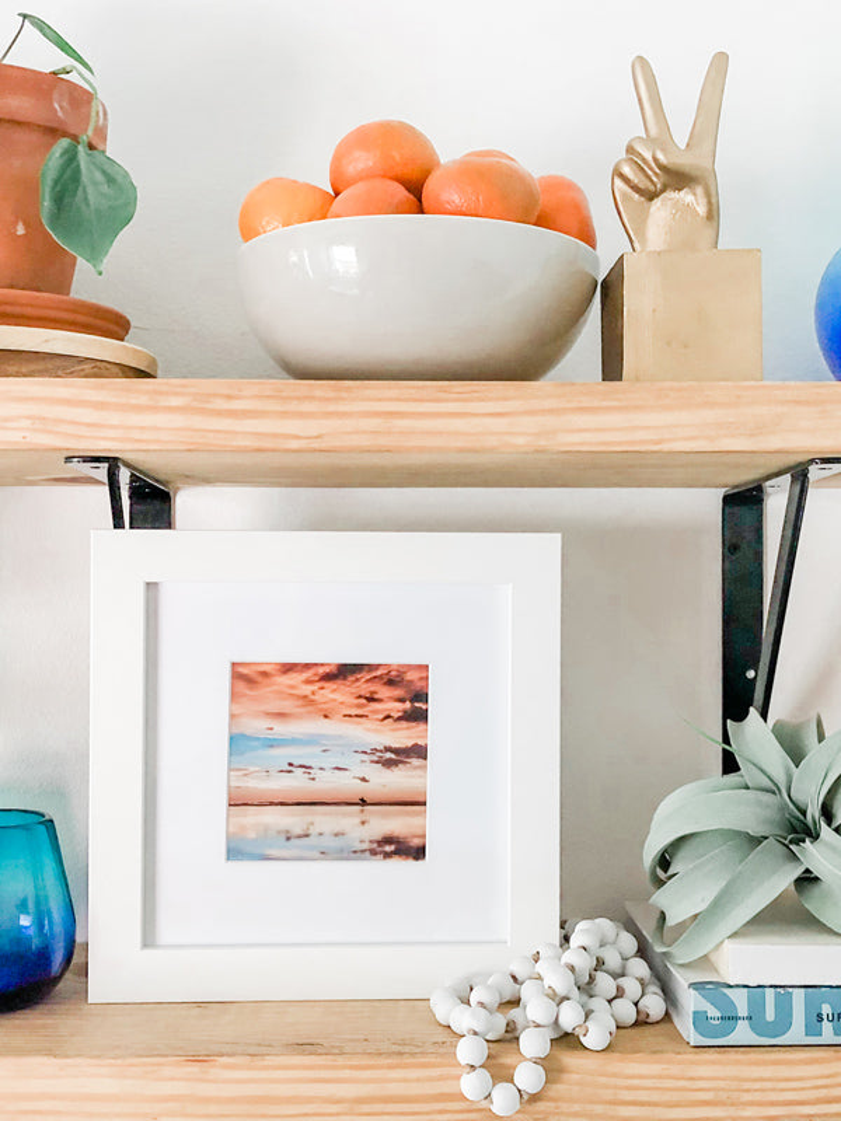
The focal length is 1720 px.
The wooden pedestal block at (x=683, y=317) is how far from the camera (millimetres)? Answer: 1023 mm
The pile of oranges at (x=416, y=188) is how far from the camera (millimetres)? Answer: 1064 mm
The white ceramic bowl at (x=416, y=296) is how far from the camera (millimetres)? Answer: 1013 mm
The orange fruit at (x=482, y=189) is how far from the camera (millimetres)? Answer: 1021 mm
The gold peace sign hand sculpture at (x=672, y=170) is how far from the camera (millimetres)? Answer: 1052 mm
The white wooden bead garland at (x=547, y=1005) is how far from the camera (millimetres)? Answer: 990 mm
